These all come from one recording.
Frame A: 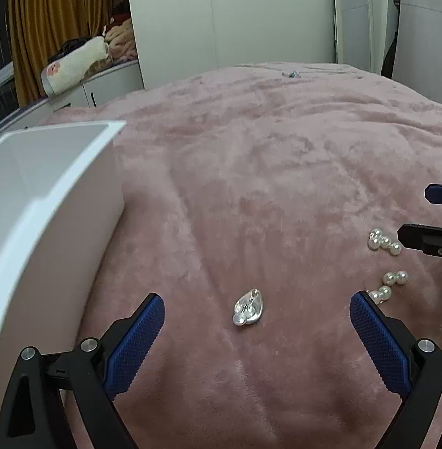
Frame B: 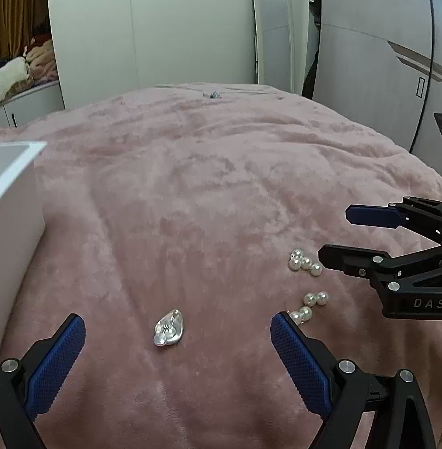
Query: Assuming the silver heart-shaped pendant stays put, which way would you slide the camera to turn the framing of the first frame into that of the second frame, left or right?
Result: right
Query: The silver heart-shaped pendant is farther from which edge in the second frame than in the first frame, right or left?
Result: right
